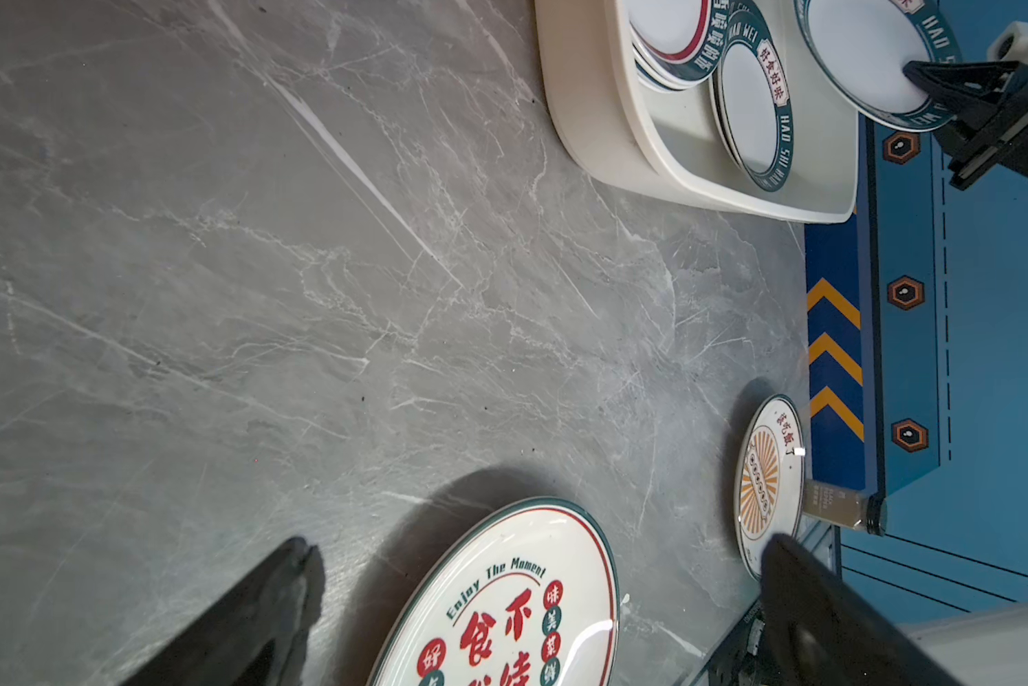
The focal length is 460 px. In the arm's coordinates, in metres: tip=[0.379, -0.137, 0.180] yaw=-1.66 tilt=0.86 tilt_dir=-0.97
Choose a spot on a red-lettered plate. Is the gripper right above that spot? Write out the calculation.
Red-lettered plate: pixel (509, 631)
Where the gripper would land: (295, 427)
Error right in the picture ≈ 0.128 m
Error up in the picture ≈ -0.142 m
Picture right, in the arm's axes = (cos(yaw), sin(yaw)) = (cos(-1.66), sin(-1.66)) = (-0.089, -0.996)
Picture up, in the arm's axes = (-sin(yaw), cos(yaw)) = (0.996, -0.089)
Move = error right * picture right + error up * picture up = 0.128 * (-0.089, -0.996) + (-0.142) * (0.996, -0.089) = (-0.153, -0.115) m
New position = tip + move = (0.379, -0.137) + (-0.153, -0.115) = (0.226, -0.252) m
Length of the move = sqrt((-0.153)^2 + (-0.115)^2) = 0.191 m
Lined up (within 0.02 m)? 0.191 >= 0.02, so no
